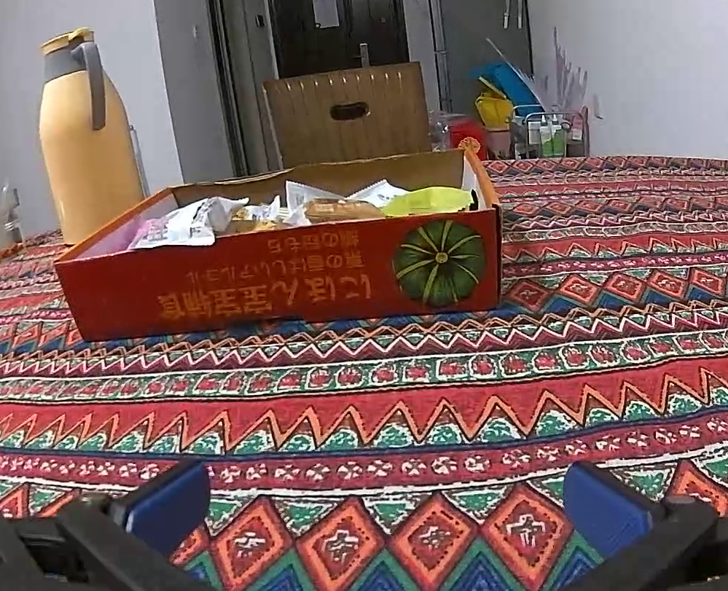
| the biscuit pack at (339, 210) depth | 34.8 centimetres |
| the point at (79, 86) camera range | 64.0 centimetres |
| relative depth the point at (37, 105) wrt the point at (109, 479) | 244.7 centimetres |
| which farther the point at (23, 57) or the point at (652, 543) | the point at (23, 57) |
